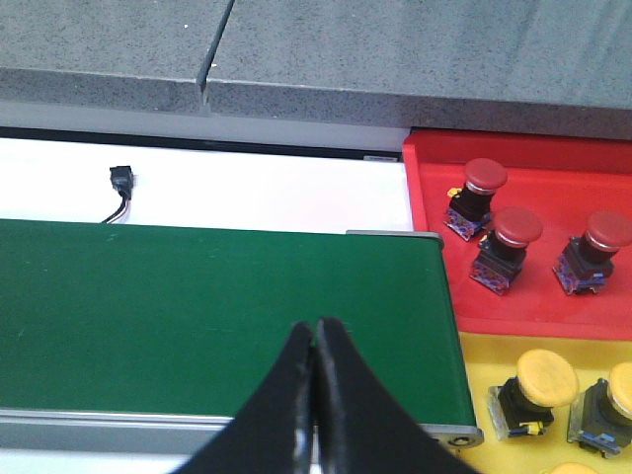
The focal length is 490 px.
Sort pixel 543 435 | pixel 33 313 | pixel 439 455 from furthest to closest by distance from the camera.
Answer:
pixel 543 435 > pixel 33 313 > pixel 439 455

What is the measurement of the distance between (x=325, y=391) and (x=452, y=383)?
252 millimetres

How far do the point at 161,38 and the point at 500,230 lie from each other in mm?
404

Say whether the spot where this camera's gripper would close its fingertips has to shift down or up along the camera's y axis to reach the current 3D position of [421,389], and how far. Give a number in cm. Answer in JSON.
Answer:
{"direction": "down", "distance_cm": 7.1}

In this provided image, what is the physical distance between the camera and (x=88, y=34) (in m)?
0.534

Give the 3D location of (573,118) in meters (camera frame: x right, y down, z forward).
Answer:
(0.261, -0.107, 0.492)

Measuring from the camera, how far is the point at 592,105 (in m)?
0.480

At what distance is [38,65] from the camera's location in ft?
1.602

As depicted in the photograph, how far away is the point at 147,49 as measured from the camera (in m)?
0.517

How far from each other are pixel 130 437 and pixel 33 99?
37.6 cm

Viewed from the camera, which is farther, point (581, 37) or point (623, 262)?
point (581, 37)

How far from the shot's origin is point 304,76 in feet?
1.625

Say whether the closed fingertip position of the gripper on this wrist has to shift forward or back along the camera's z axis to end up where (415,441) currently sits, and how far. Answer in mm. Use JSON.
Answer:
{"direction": "back", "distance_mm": 50}

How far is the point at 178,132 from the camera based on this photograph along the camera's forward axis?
1.816 feet

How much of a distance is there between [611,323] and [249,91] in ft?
1.292

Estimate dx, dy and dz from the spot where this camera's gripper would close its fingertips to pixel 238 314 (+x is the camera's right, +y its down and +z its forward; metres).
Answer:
(-0.055, 0.030, 0.222)

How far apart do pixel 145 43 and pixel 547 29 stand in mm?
466

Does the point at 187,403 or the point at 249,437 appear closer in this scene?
the point at 249,437

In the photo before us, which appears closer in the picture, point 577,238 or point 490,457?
point 490,457

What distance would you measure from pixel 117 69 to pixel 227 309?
29.5 cm

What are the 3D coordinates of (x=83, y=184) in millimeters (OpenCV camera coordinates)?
(-241, -43, 514)

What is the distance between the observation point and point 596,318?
424mm

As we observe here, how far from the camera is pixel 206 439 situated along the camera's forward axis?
309 millimetres

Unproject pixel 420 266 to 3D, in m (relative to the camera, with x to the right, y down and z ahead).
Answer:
(0.082, 0.031, 0.373)

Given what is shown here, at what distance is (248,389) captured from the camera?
304 millimetres

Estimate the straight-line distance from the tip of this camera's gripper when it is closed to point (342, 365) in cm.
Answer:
2.8

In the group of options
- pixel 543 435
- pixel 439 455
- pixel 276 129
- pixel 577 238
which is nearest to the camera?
pixel 439 455
